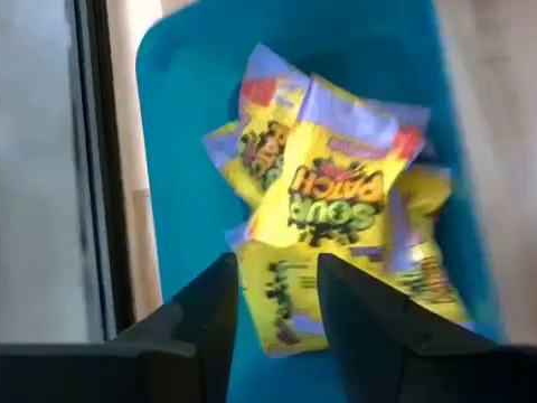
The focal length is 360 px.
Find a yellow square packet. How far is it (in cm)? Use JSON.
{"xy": [350, 149], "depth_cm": 14.9}
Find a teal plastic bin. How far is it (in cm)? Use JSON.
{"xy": [366, 43], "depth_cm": 18.1}
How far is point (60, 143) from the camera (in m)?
1.629
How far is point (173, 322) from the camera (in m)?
0.065
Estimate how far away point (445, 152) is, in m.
0.136
